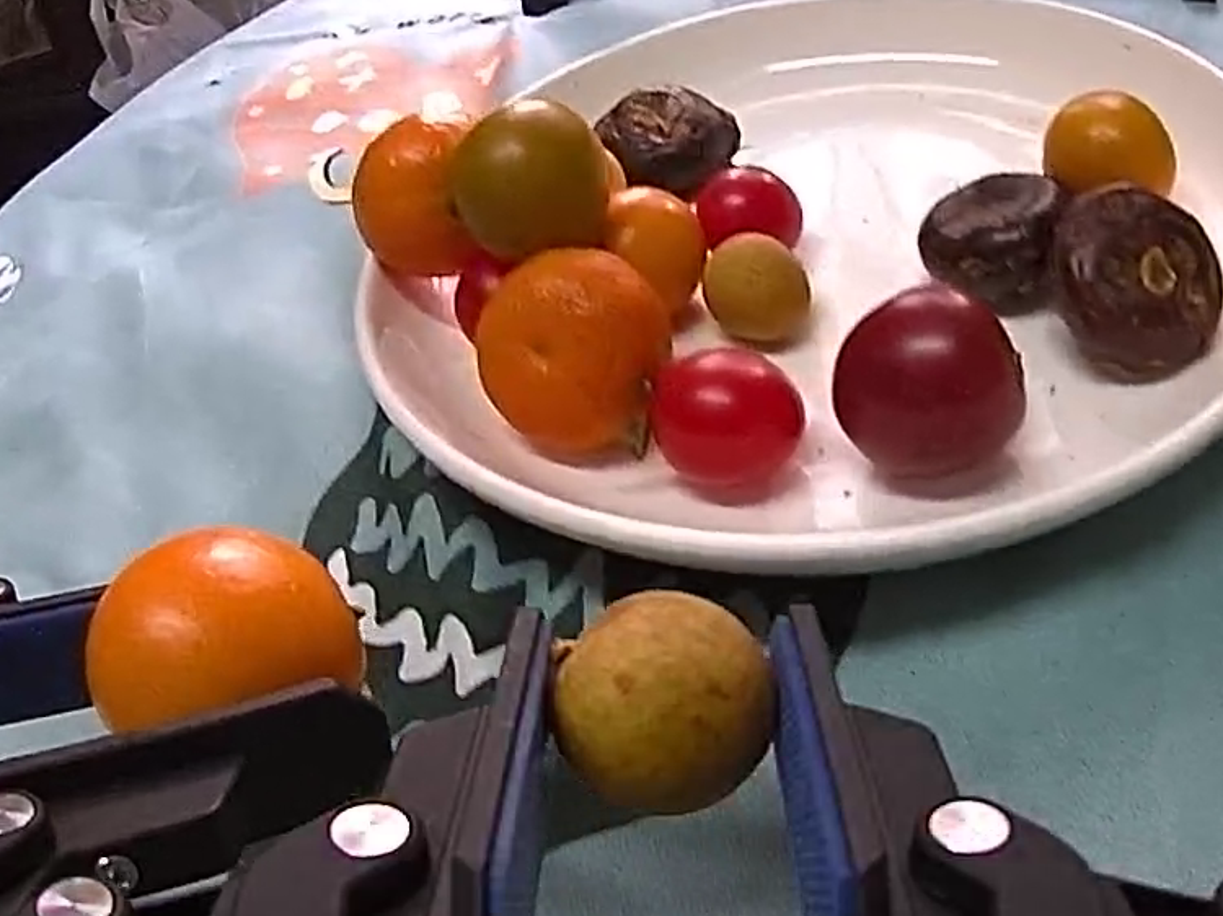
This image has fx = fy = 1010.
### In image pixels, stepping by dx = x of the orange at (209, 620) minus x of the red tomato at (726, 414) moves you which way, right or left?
left

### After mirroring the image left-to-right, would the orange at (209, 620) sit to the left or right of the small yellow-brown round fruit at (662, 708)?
right

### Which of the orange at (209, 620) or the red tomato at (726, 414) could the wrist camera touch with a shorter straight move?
the orange

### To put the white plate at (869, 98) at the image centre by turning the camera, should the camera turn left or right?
right

